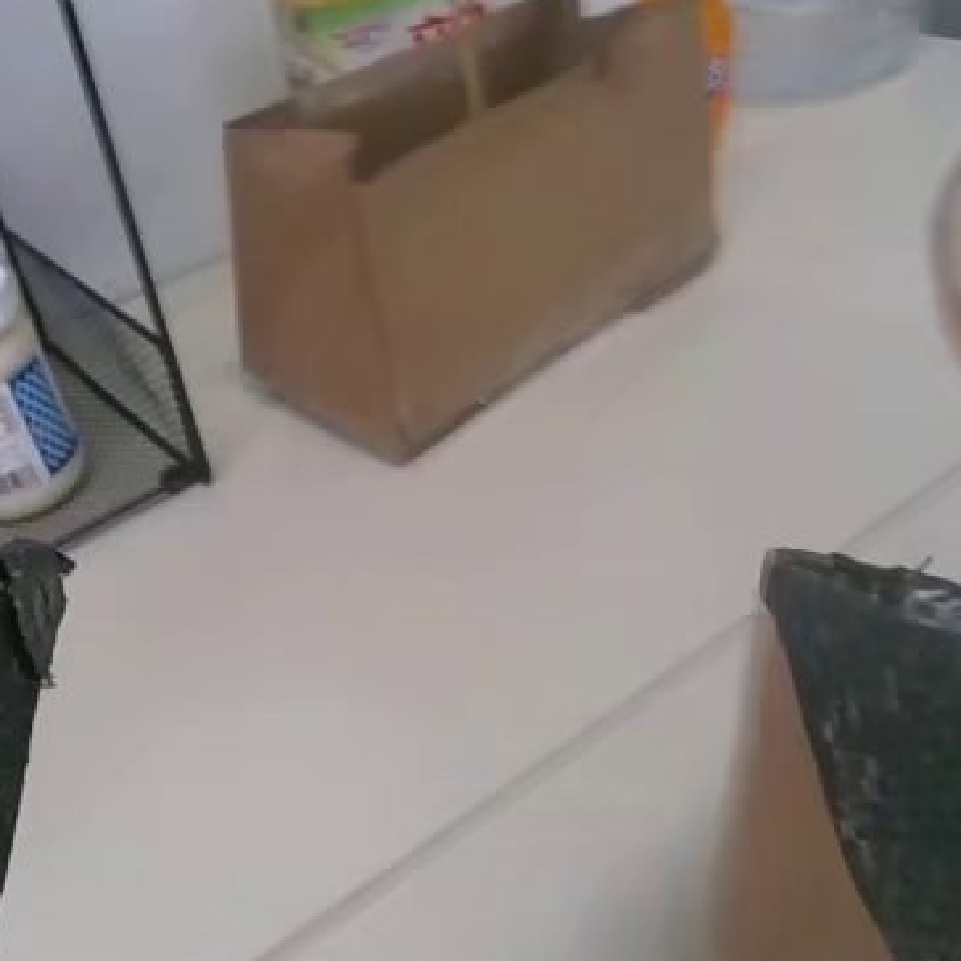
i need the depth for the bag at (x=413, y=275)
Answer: Looks like 39.7 cm.
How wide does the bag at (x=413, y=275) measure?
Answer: Something like 14.7 cm.
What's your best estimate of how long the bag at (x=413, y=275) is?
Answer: About 23.0 cm.
